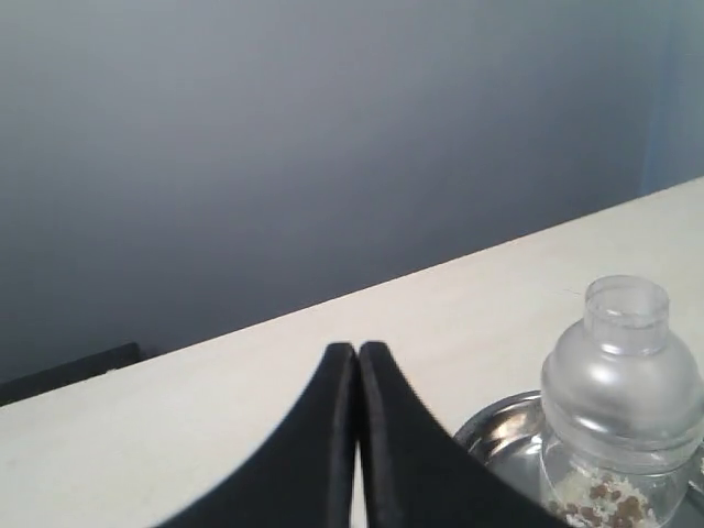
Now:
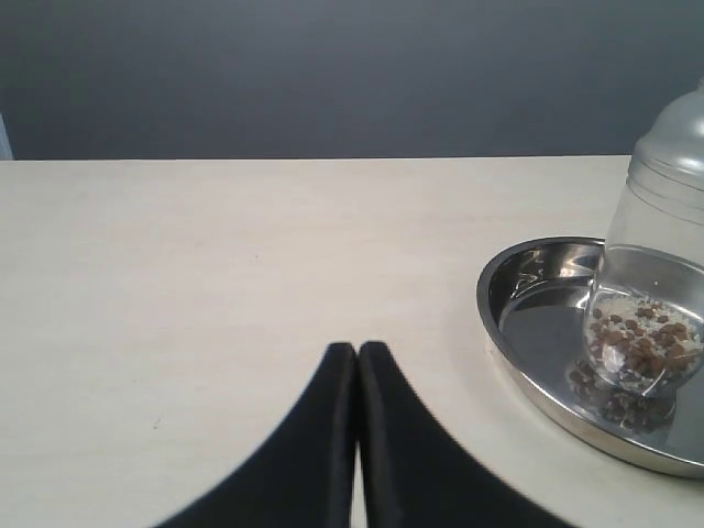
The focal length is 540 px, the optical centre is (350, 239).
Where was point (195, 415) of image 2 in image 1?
out of view
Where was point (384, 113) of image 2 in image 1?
[306, 223]
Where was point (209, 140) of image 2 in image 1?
[136, 298]
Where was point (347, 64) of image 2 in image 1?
[256, 190]
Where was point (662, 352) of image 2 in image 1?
out of view
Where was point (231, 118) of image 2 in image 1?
[153, 271]
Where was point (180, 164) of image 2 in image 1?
[106, 378]
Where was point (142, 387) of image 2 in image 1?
out of view
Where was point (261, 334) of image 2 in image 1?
out of view
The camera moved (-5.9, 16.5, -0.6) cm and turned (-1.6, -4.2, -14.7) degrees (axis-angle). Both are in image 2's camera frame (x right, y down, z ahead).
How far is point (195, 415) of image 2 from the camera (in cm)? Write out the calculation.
In image 1: out of view, so can't triangulate
Depth ≈ 34.1 cm
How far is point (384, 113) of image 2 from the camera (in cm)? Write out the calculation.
In image 1: (306, 223)
Lens distortion: small
Corrected for the turn = (306, 223) rotated by (1.6, 4.2, 14.7) degrees = (353, 203)
Disparity in y = 203 − 113 = 90 px
Pixels from centre = 203 − 239 = -36 px
Depth = (focal length × move down − pixels from centre × move ahead) ÷ disparity = (540 × 16.5 − (-36) × (-0.6)) ÷ 90 = (8910 − 21.6) ÷ 90 = 8888.4 ÷ 90 = 98.8 cm
